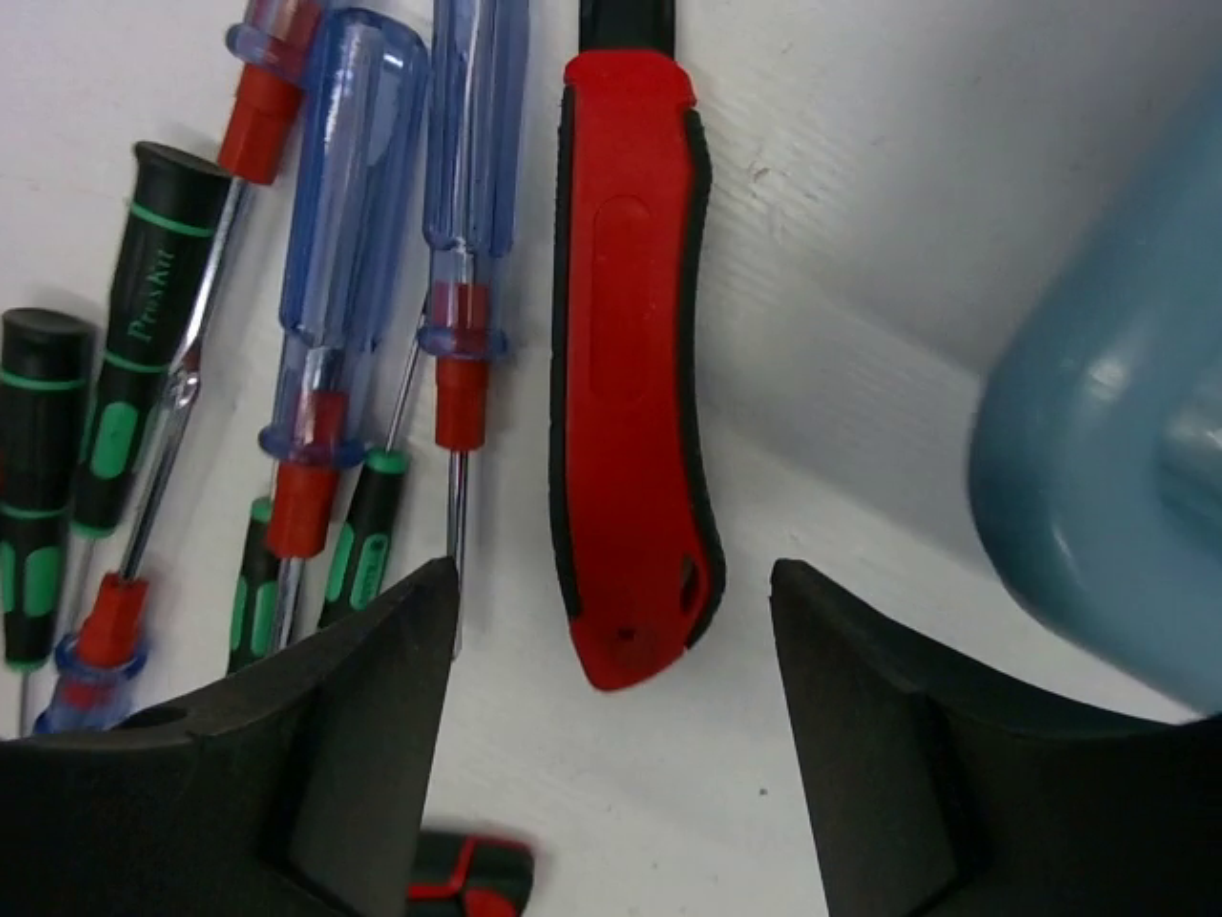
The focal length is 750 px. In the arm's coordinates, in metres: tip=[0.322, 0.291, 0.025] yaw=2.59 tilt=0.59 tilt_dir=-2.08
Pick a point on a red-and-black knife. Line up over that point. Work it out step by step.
Red-and-black knife: pixel (631, 344)
Spot straight below the gripper: (613, 544)
Offset right in the image: about 0.003 m
Offset up in the image: about 0.044 m
Image right, in the arm's axes = (cos(yaw), sin(yaw)) = (cos(2.59), sin(2.59)) = (-0.852, 0.524)
Image up, in the arm's axes = (-sin(yaw), cos(yaw)) = (-0.524, -0.852)
Move = offset right * image right + offset up * image up = 0.003 * (-0.852, 0.524) + 0.044 * (-0.524, -0.852) = (-0.026, -0.036) m
Target = tip + move = (0.322, 0.291) + (-0.026, -0.036) = (0.296, 0.255) m
Distance to move = sqrt((-0.026)^2 + (-0.036)^2) = 0.044 m
Lined up to begin with (within 0.02 m)? 0.044 >= 0.02, so no
